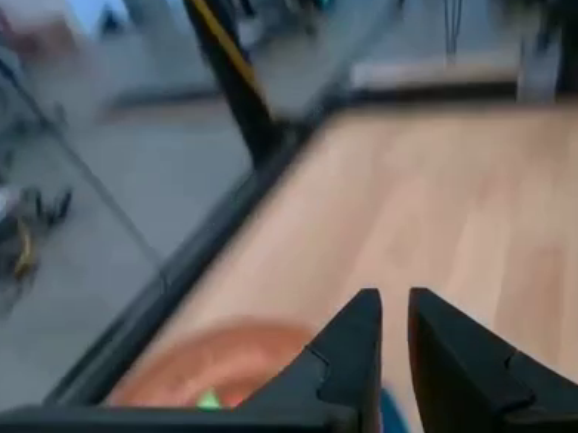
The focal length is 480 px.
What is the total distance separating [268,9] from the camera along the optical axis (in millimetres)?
4372

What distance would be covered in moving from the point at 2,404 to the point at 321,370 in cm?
202.4

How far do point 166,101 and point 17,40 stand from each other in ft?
5.552

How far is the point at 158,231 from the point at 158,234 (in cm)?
2.9

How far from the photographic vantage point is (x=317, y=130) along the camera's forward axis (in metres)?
0.715

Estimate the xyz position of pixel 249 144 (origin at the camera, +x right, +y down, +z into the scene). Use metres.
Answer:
(-0.144, -0.272, 1.856)

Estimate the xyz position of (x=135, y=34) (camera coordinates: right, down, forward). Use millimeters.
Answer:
(-1616, -1938, 5425)

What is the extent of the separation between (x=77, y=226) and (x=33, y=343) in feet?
2.667

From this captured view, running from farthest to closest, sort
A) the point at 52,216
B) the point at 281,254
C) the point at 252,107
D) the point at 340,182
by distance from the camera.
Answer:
1. the point at 52,216
2. the point at 252,107
3. the point at 340,182
4. the point at 281,254

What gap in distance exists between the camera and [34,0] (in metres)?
4.576

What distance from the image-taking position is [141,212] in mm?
2546

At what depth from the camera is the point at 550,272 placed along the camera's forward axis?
379 millimetres

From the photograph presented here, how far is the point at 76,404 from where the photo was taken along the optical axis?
0.409 metres

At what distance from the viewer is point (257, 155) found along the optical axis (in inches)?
74.22

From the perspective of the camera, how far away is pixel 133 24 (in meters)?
5.164

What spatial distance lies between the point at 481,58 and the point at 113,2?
5097mm

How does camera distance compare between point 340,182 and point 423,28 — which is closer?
point 340,182

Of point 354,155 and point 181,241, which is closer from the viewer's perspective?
point 354,155

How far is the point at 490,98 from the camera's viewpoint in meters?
0.655

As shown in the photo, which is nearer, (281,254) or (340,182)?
(281,254)

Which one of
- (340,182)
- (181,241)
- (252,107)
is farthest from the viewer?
(181,241)

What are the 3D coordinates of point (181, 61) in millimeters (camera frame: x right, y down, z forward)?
(-989, -1449, 4696)

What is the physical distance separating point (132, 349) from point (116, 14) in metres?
5.318
